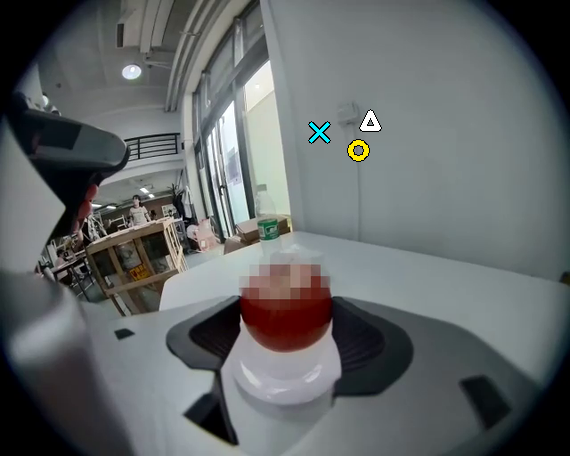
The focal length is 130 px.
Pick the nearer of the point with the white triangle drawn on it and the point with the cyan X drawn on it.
The point with the white triangle drawn on it
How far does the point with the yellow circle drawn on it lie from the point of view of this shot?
432mm
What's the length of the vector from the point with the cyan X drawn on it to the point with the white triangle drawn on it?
222mm
